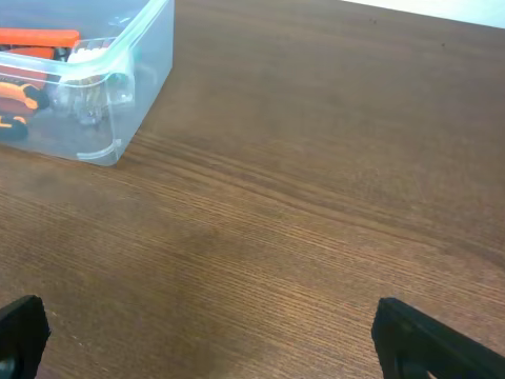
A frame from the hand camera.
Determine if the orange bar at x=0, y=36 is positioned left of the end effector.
Yes
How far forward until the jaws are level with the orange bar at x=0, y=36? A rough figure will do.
Around 13 in to go.
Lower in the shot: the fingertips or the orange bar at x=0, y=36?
The fingertips are lower in the shot.
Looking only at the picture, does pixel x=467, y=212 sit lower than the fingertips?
No.
